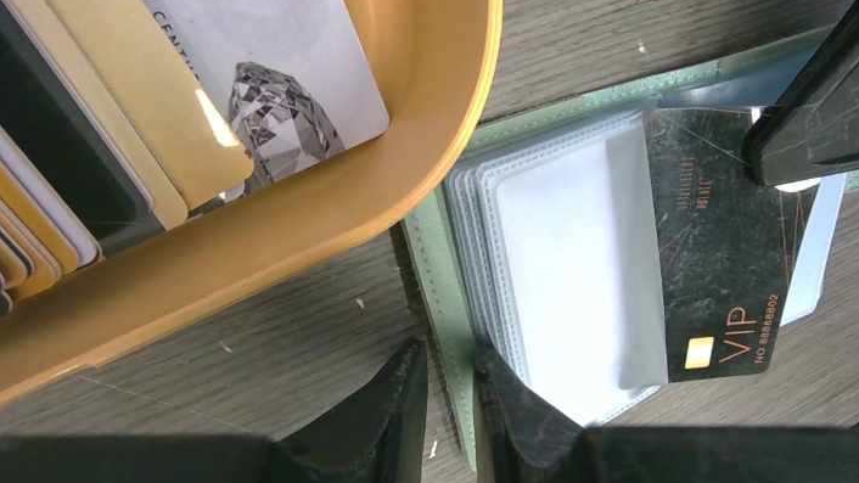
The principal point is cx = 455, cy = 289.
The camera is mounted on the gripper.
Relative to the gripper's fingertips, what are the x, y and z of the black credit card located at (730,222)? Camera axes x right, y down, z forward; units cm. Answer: (8.1, -3.7, 0.0)
